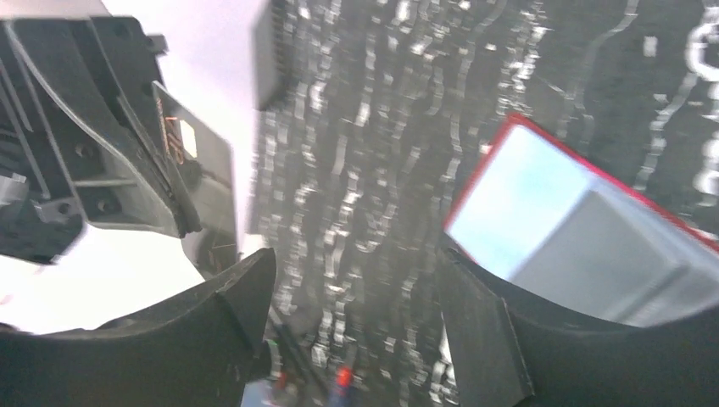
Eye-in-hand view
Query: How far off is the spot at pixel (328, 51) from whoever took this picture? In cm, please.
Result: 47.8
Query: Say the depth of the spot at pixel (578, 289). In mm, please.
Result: 200
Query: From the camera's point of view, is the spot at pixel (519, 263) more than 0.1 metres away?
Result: Yes.
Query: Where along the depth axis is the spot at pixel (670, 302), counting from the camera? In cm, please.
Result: 16.7
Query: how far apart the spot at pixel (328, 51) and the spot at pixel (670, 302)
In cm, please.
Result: 43.8
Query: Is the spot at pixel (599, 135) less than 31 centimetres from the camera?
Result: Yes.
